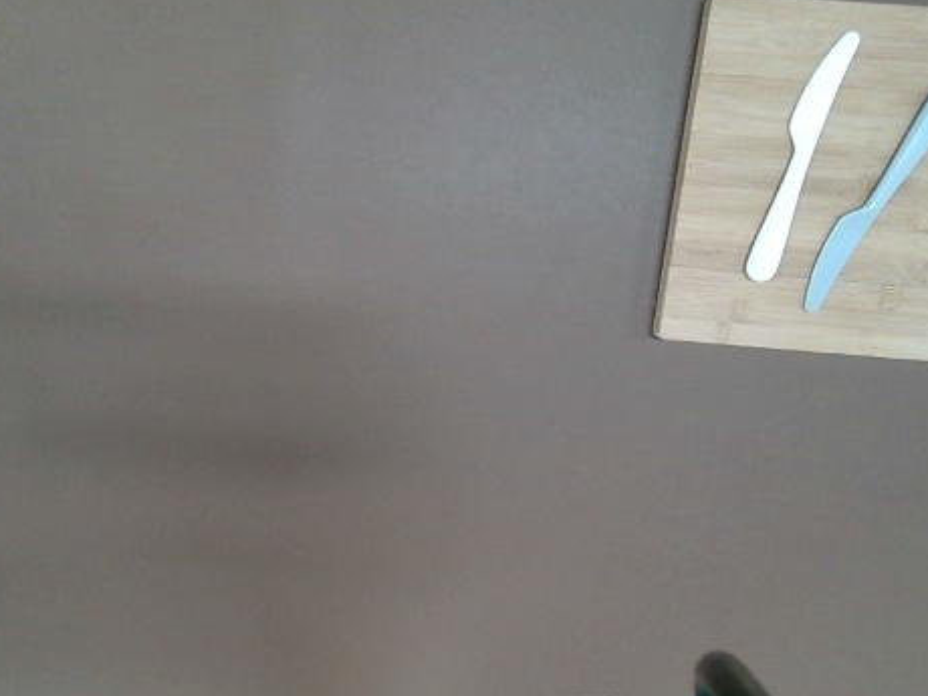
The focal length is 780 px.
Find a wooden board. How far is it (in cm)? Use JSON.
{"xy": [920, 293], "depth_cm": 57.6}
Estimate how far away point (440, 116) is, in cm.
56.0
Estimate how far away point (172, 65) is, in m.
0.553
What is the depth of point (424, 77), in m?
0.553
